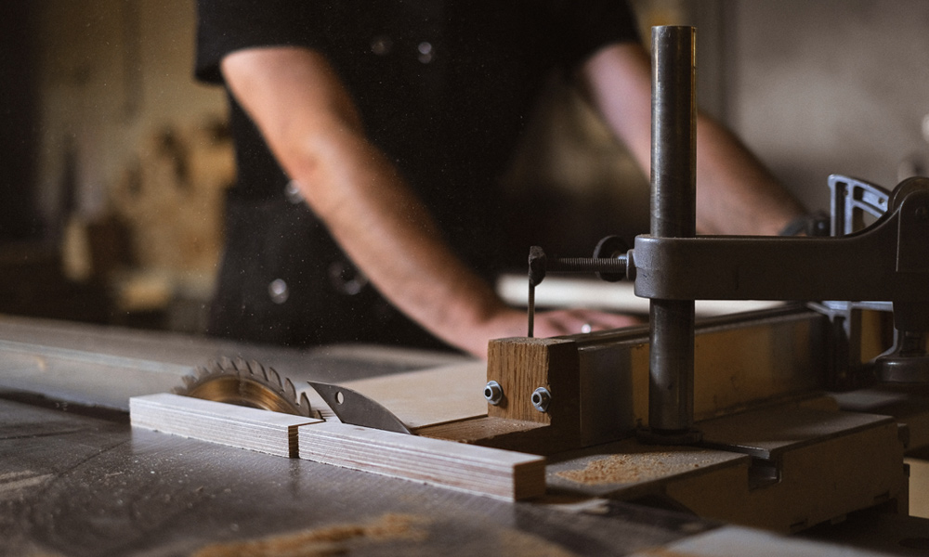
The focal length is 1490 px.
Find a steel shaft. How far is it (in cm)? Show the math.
Pixel: (673, 224)
Edge pixels: (671, 438), (673, 29)
Size in pixels = √((673 − 671)² + (438 − 29)²) = 409 px
True size ≈ 35.1 cm
Depth = focal length × true size / size in pixels = 1490 × 35.1 / 409 = 127.9 cm
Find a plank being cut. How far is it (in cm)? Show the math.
Pixel: (425, 459)
Edge pixels: (298, 437), (543, 480)
Size in pixels = √((543 − 298)² + (480 − 437)²) = 249 px
True size ≈ 20.0 cm
Depth = focal length × true size / size in pixels = 1490 × 20.0 / 249 = 119.7 cm
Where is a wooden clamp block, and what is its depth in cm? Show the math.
Pixel: (521, 386)
Edge pixels: (529, 338), (543, 452)
Size in pixels = √((543 − 529)² + (452 − 338)²) = 115 px
True size ≈ 9.9 cm
Depth = focal length × true size / size in pixels = 1490 × 9.9 / 115 = 128.3 cm
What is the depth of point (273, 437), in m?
1.32
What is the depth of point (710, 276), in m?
1.25
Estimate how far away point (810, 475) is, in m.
1.32
